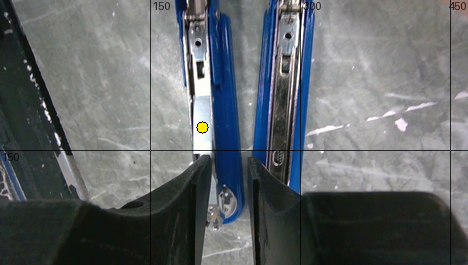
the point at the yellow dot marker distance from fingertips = 1 inch.
